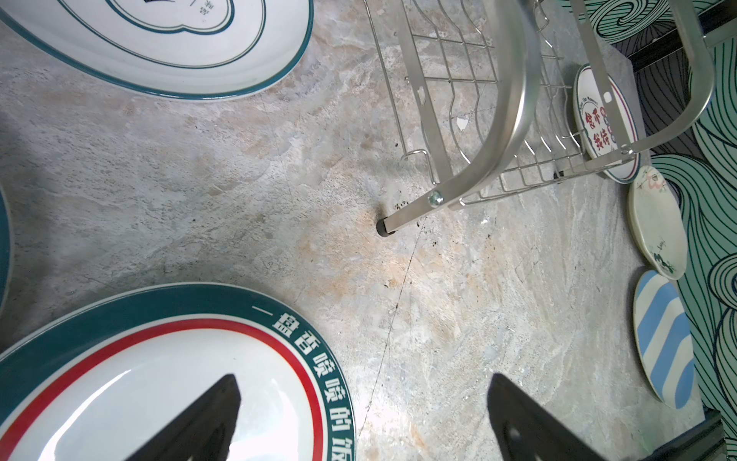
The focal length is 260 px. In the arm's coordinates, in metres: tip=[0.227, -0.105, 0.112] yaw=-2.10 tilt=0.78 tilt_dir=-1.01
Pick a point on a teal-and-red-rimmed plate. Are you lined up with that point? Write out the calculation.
Teal-and-red-rimmed plate: at (98, 380)
Spot straight below the gripper: (306, 345)
Error right in the image: about -0.110 m
Error up in the image: about -0.011 m
Image right, in the arm's axes = (cos(yaw), sin(yaw)) = (cos(-2.10), sin(-2.10)) = (-0.505, -0.863)
Image up, in the arm's axes = (-sin(yaw), cos(yaw)) = (0.863, -0.505)
Move = error right * image right + error up * image up = -0.110 * (-0.505, -0.863) + (-0.011) * (0.863, -0.505) = (0.046, 0.100) m
Target = tip + move = (0.227, -0.105) + (0.046, 0.100) = (0.273, -0.005) m
Distance to move = sqrt(0.046^2 + 0.100^2) = 0.110 m
Lined up (within 0.02 m)? 0.110 >= 0.02, so no
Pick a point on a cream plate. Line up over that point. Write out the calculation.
Cream plate: at (175, 48)
Spot straight below the gripper: (306, 345)
Error right in the image: about -0.096 m
Error up in the image: about 0.188 m
Image right, in the arm's axes = (cos(yaw), sin(yaw)) = (cos(-2.10), sin(-2.10)) = (-0.505, -0.863)
Image up, in the arm's axes = (-sin(yaw), cos(yaw)) = (0.863, -0.505)
Move = error right * image right + error up * image up = -0.096 * (-0.505, -0.863) + 0.188 * (0.863, -0.505) = (0.211, -0.012) m
Target = tip + move = (0.227, -0.105) + (0.211, -0.012) = (0.438, -0.117) m
Distance to move = sqrt(0.211^2 + (-0.012)^2) = 0.211 m
Lined up before moving (within 0.02 m)? 0.211 >= 0.02, so no
